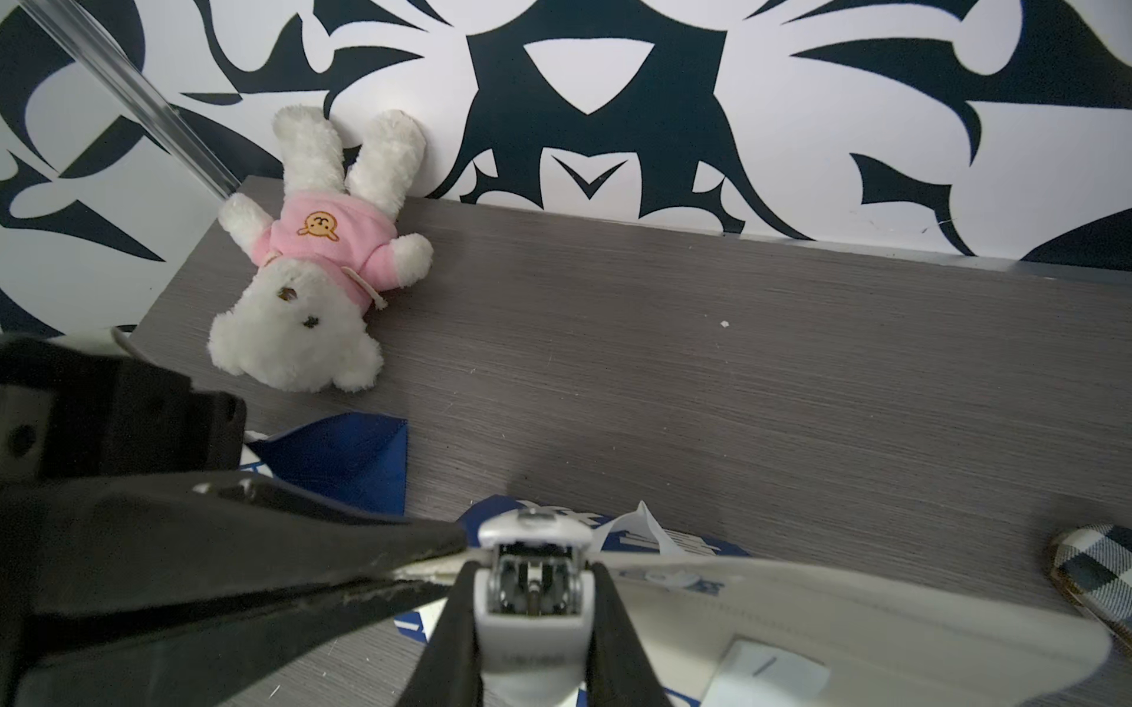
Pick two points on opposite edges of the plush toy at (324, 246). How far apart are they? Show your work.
True size ≈ 29.6 cm
Edge pixels: (312, 390), (334, 129)
Size in the image = sqrt((334 - 312)^2 + (390 - 129)^2) = 262 px
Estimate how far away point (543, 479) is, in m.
0.36
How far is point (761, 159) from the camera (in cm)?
38.3
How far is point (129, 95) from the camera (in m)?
0.51
